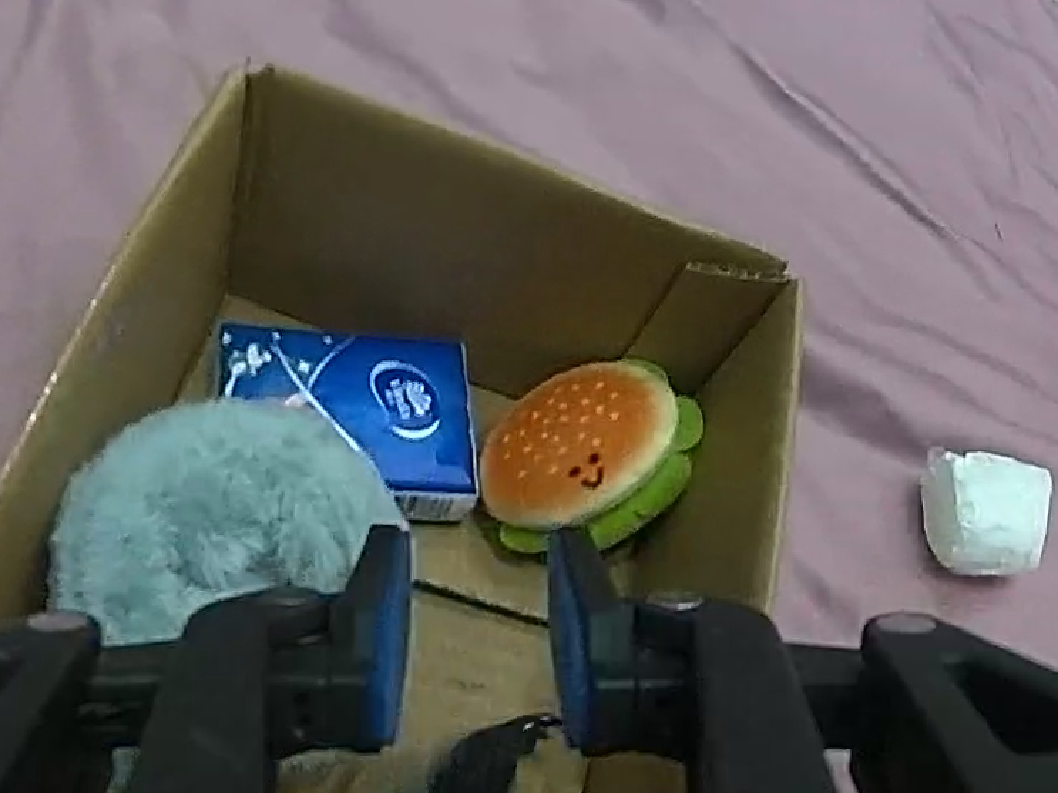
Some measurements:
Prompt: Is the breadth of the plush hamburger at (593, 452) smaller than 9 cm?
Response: Yep.

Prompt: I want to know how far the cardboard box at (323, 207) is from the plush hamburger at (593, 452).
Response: 9.7 cm.

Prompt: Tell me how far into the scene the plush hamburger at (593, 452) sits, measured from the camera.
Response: 27.3 cm.

